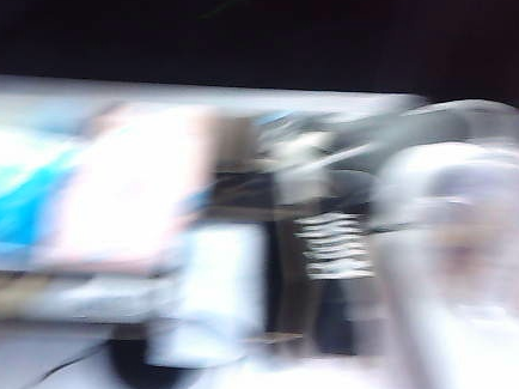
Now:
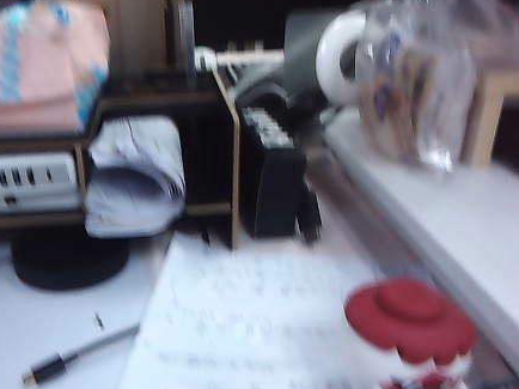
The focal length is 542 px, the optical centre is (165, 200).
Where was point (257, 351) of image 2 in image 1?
out of view
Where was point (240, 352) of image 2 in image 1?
out of view
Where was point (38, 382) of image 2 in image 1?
out of view
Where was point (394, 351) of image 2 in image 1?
out of view
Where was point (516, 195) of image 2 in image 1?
out of view
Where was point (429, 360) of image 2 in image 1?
out of view
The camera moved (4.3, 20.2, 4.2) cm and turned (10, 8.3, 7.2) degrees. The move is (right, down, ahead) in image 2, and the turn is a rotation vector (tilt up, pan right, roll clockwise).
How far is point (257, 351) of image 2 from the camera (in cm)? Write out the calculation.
Same point in image 1: out of view, so can't triangulate
Estimated depth ≈ 36.4 cm
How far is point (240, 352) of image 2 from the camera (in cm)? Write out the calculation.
Same point in image 1: out of view, so can't triangulate
Estimated depth ≈ 36.3 cm
